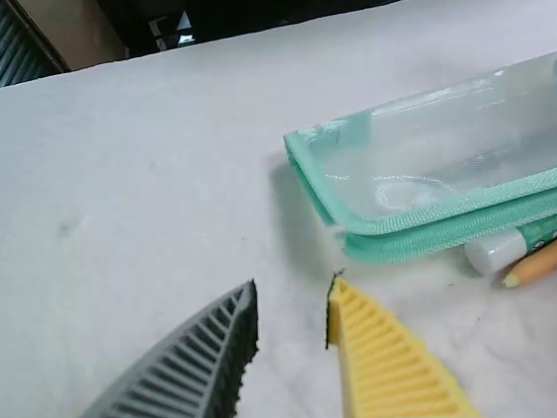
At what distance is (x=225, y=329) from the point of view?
113 mm

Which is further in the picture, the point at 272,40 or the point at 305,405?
the point at 272,40

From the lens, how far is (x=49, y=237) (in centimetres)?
29.5

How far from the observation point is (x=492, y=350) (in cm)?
20.1

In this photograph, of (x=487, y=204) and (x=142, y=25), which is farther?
(x=142, y=25)

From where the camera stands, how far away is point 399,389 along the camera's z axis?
93 millimetres

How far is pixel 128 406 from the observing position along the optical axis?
85mm

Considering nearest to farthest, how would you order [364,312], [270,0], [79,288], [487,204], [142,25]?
[364,312], [487,204], [79,288], [270,0], [142,25]

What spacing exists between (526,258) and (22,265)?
0.956 feet

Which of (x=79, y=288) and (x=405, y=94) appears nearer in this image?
(x=79, y=288)

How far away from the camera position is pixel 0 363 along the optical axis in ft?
0.776

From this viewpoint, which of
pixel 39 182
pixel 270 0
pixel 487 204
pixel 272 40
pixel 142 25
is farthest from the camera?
pixel 142 25

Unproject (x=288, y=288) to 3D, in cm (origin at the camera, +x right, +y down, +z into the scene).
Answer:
(0.6, 4.3, 24.1)

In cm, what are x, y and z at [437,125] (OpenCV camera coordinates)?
(11.1, -5.9, 31.2)

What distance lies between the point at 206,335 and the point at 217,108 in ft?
0.932

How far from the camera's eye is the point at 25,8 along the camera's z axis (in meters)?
0.887

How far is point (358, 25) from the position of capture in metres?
0.425

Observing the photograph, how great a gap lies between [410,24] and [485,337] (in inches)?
12.16

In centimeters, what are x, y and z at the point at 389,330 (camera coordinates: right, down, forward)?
(2.9, 3.1, 11.4)

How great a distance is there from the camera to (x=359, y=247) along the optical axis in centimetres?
20.5

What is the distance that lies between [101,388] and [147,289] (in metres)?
0.057

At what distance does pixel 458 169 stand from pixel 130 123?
25.6 cm

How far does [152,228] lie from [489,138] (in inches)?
8.95
